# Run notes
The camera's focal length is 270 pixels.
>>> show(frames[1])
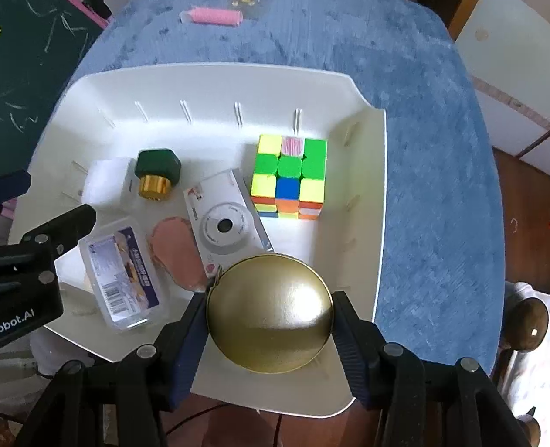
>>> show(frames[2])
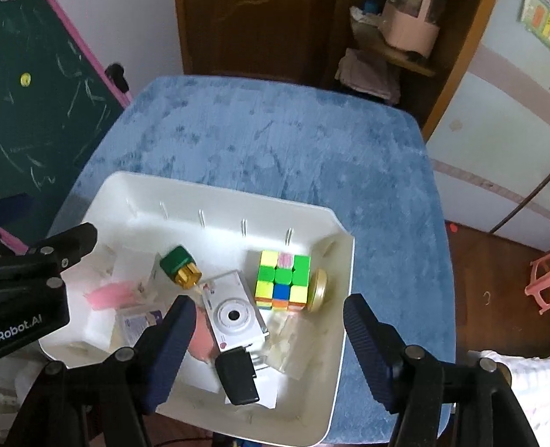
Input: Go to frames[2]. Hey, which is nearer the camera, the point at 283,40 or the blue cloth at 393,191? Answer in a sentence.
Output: Between the blue cloth at 393,191 and the point at 283,40, the nearer to the camera turns out to be the blue cloth at 393,191.
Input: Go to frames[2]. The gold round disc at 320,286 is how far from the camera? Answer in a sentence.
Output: The camera sees the gold round disc at 320,286 at a depth of 27.5 centimeters.
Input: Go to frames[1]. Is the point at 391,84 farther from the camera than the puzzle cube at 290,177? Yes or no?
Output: Yes.
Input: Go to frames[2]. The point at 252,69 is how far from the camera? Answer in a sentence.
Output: The depth at the point at 252,69 is 137.0 centimeters.
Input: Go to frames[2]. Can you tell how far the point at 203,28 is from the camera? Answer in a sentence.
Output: The depth of the point at 203,28 is 116.3 centimeters.
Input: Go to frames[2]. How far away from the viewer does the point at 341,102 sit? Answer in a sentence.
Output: From the lens, the point at 341,102 is about 53.9 centimeters away.
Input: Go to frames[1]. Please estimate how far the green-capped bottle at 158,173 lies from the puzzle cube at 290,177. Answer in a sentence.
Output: The real-world distance between the green-capped bottle at 158,173 and the puzzle cube at 290,177 is approximately 12.1 centimeters.
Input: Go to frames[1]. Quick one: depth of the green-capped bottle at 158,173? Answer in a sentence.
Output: Measured from the camera, the green-capped bottle at 158,173 is 22.6 centimeters away.
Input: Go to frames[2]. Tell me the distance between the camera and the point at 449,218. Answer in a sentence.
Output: The distance from the camera to the point at 449,218 comes out to 119.6 centimeters.
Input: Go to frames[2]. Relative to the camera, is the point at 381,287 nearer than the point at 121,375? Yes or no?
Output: No.
